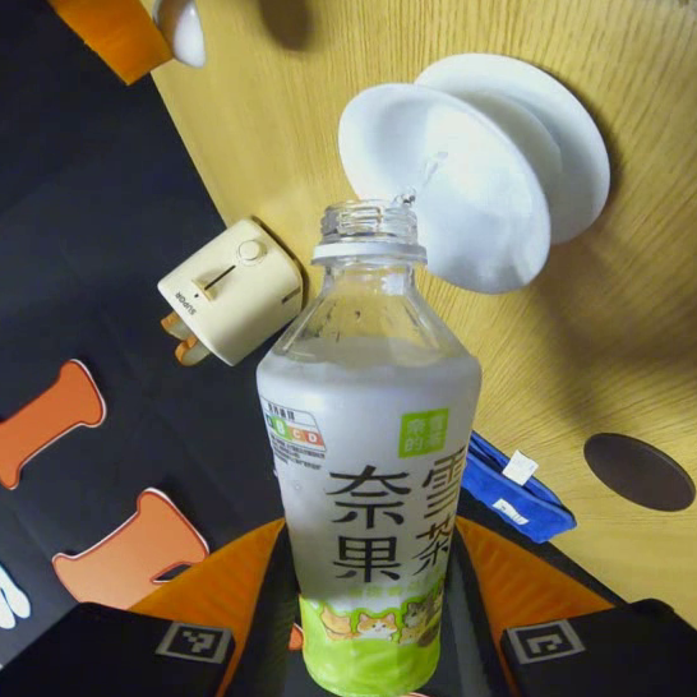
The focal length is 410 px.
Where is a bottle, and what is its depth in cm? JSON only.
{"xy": [369, 370], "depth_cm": 8.7}
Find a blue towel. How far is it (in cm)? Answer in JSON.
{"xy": [527, 504], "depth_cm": 47.4}
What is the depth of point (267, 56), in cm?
22.5
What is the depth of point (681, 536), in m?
0.267
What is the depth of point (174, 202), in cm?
75.6
